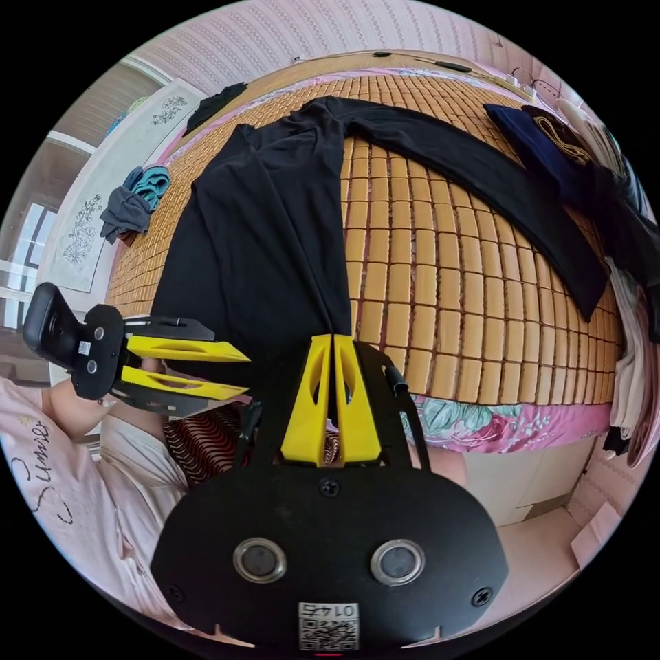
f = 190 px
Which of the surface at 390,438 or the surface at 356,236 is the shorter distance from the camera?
The surface at 390,438.

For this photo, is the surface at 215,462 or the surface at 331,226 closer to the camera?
The surface at 331,226.

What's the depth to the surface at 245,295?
0.193 m.

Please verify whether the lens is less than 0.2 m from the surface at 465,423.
Yes.

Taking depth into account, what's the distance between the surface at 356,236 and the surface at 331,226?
0.027 m.

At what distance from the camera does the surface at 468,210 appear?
0.139 m.

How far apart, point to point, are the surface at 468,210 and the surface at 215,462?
0.516 m.

